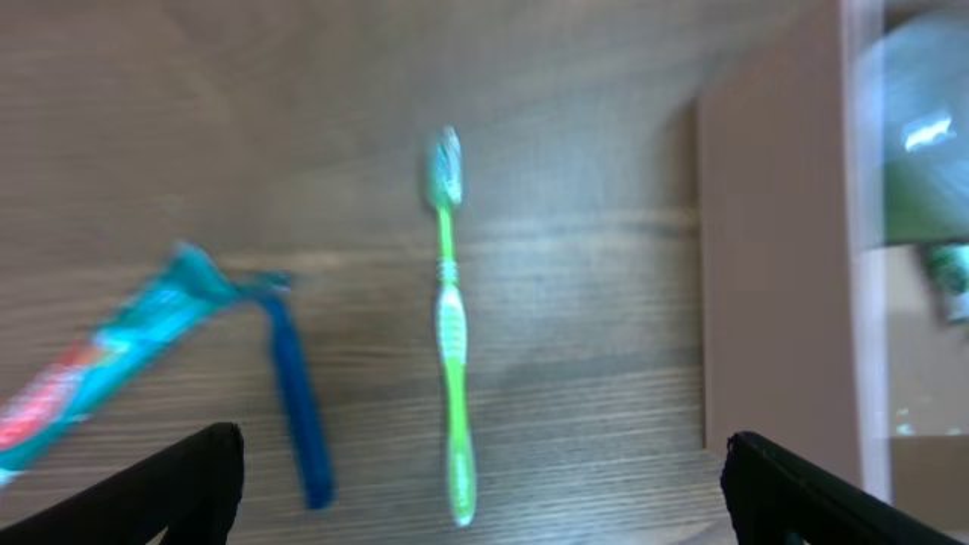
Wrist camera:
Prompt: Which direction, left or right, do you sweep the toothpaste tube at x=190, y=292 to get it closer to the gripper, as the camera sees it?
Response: right

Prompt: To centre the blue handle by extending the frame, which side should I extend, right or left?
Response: left

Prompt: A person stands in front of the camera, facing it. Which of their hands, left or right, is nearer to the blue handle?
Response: right

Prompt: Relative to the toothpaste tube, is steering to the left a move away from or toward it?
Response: toward

